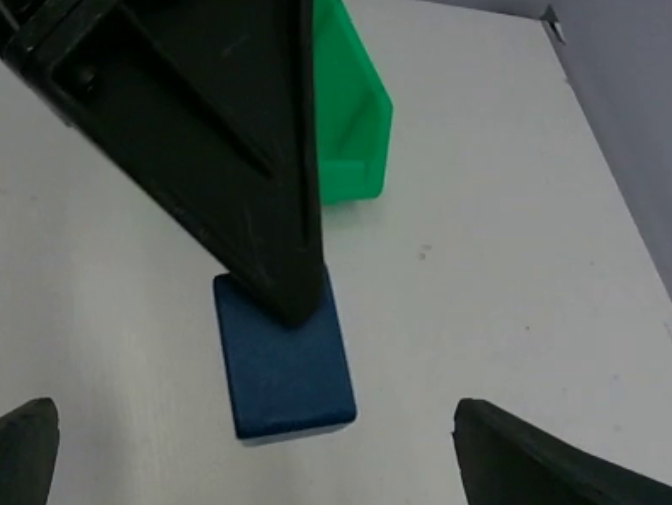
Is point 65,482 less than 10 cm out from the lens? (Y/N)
N
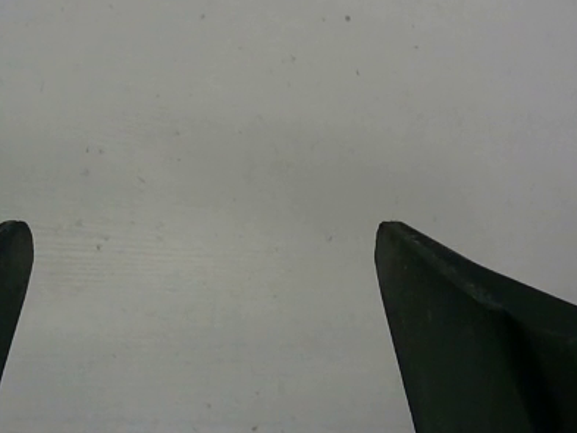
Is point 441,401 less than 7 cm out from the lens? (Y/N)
N
